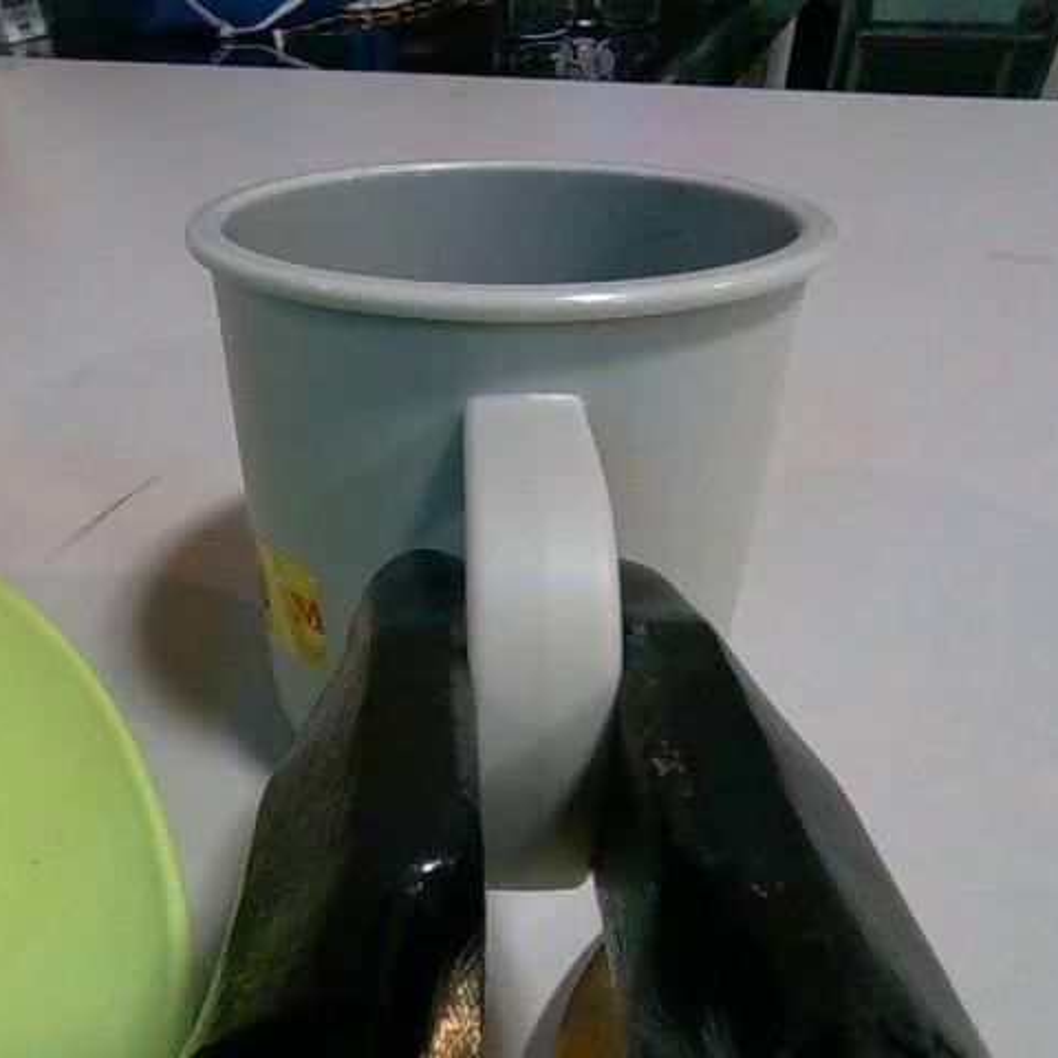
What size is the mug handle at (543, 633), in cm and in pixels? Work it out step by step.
Physical size ≈ 4.9 cm
Opposite edges: (538, 394), (550, 888)
Apparent size = √((550 - 538)² + (888 - 394)²) = 494 px
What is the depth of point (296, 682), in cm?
14.7
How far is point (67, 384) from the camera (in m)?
0.249
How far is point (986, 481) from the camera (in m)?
0.196
